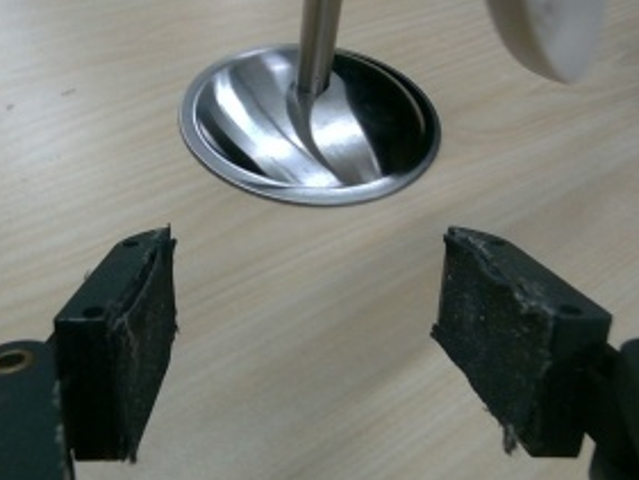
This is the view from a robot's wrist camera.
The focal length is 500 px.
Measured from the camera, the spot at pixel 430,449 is 170 millimeters away.
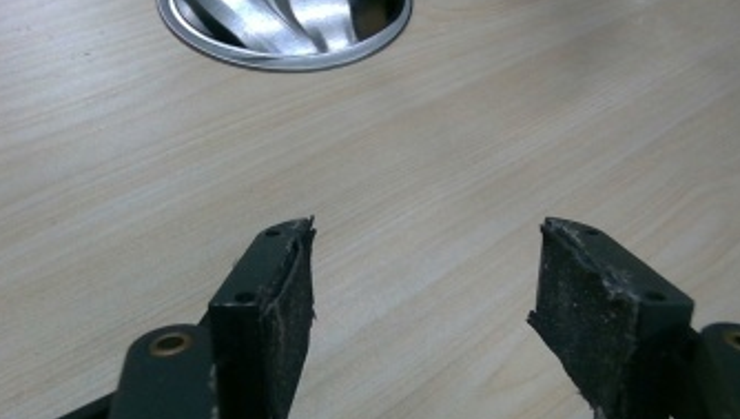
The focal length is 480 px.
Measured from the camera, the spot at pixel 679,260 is 206 millimeters away.
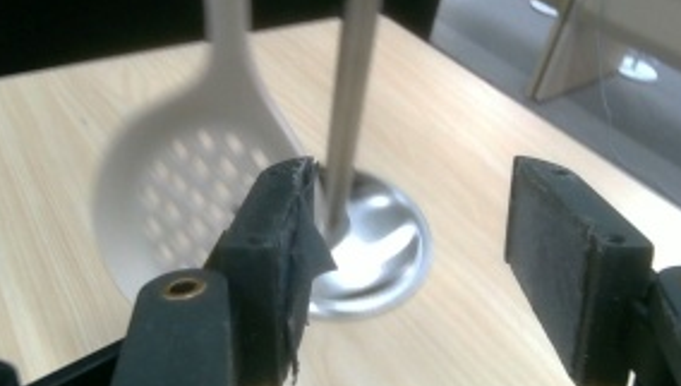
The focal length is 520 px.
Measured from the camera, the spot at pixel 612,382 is 76 millimeters away.
